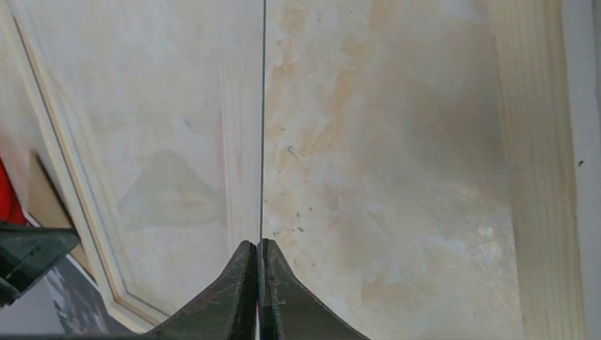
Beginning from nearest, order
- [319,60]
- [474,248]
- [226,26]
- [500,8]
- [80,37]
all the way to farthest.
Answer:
[500,8] < [474,248] < [319,60] < [226,26] < [80,37]

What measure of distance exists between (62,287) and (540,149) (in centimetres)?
72.9

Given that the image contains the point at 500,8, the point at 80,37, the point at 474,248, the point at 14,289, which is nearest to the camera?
the point at 500,8

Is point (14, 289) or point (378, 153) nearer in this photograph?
point (378, 153)

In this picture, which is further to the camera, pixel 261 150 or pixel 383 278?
pixel 261 150

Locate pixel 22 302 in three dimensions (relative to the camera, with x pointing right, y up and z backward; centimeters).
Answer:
(-53.0, -25.2, -80.8)

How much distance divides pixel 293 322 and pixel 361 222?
108mm

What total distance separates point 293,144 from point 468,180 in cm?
7.9

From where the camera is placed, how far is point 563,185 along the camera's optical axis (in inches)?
4.84

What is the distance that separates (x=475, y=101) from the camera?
5.38 inches

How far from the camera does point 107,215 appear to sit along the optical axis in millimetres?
416

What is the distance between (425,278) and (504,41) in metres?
0.089

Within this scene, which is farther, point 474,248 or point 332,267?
point 332,267

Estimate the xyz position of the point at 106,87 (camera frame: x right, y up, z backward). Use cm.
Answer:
(-14.3, 6.1, -32.3)

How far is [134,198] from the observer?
353 millimetres

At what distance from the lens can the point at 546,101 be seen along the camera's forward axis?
4.71 inches

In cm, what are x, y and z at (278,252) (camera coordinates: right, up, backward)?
(-0.6, -2.4, -12.7)

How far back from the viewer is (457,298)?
0.163m

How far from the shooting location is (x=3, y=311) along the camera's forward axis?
78.9cm

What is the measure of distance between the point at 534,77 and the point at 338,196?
0.293ft

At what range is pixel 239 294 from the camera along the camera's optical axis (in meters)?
0.094

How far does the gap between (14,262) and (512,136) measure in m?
0.461

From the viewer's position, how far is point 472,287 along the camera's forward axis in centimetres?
15.7
